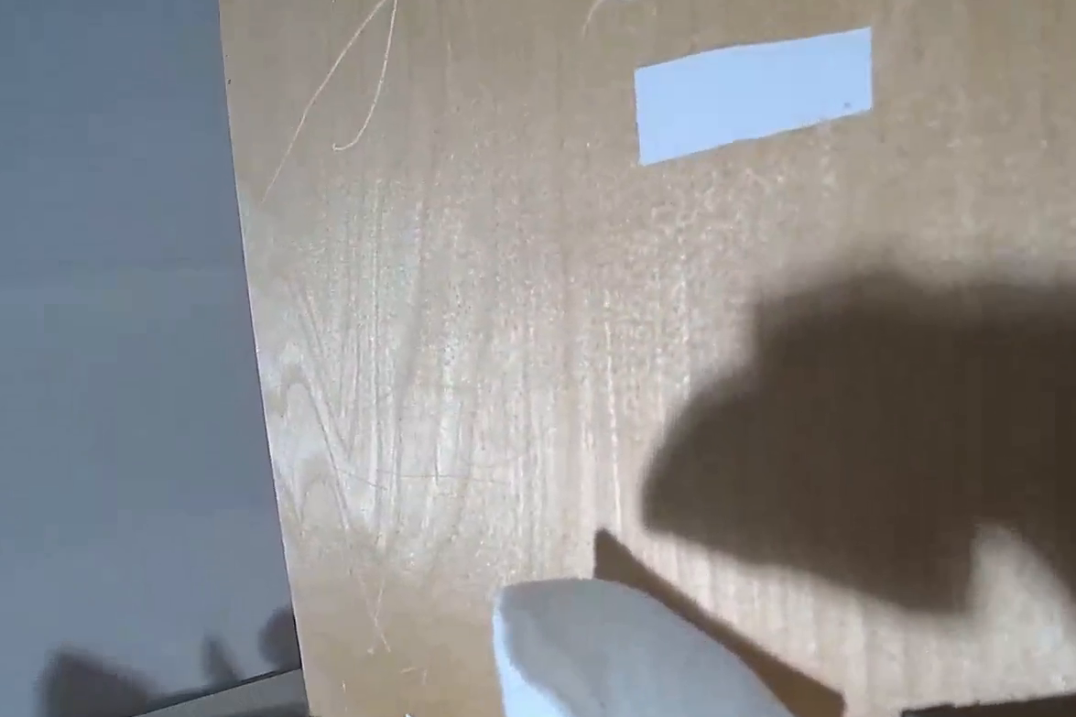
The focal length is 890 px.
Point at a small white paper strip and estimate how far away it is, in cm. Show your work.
Position in the image: (750, 93)
Edge pixels: (743, 44), (765, 137)
Size in the image = √((765 - 743)² + (137 - 44)²) = 96 px
Real size ≈ 1.3 cm
Depth = focal length · real size / size in the image = 890 · 1.3 / 96 = 12.1 cm
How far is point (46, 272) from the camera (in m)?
1.365
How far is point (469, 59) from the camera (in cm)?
17.3
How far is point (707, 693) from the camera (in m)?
0.138
